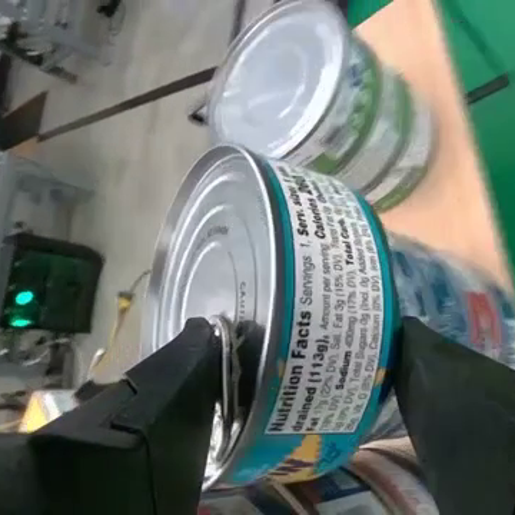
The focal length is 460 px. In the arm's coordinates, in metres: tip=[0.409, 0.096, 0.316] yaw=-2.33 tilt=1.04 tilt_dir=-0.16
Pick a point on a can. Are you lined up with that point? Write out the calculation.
Can: pixel (273, 251)
Spot straight below the gripper: (303, 342)
Offset right in the image ≈ 0.014 m (measured parallel to the ground, though from here the point appears left of the landing spot)
Offset up in the image ≈ 0.010 m
Image right, in the arm's axes = (cos(yaw), sin(yaw)) = (cos(-2.33), sin(-2.33)) = (-0.688, -0.725)
Image up, in the arm's axes = (-sin(yaw), cos(yaw)) = (0.725, -0.688)
Move = offset right × image right + offset up × image up = 0.014 × (-0.688, -0.725) + 0.010 × (0.725, -0.688) = (-0.002, -0.017) m
Goal = tip + move = (0.409, 0.096) + (-0.002, -0.017) = (0.407, 0.079) m
Distance to move = √((-0.002)² + (-0.017)²) = 0.017 m
Lined up (within 0.02 m)? 0.017 < 0.02, so yes
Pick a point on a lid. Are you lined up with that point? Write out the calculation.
Lid: pixel (276, 77)
Spot straight below the gripper: (303, 342)
Offset right in the image ≈ -0.040 m
Offset up in the image ≈ 0.144 m
Image right, in the arm's axes = (cos(yaw), sin(yaw)) = (cos(-2.33), sin(-2.33)) = (-0.688, -0.725)
Image up, in the arm's axes = (-sin(yaw), cos(yaw)) = (0.725, -0.688)
Move = offset right × image right + offset up × image up = -0.040 × (-0.688, -0.725) + 0.144 × (0.725, -0.688) = (0.132, -0.070) m
Goal = tip + move = (0.409, 0.096) + (0.132, -0.070) = (0.541, 0.026) m
Distance to move = √(0.132² + (-0.070)²) = 0.149 m
Lined up (within 0.02 m)? 0.149 ≥ 0.02, so no
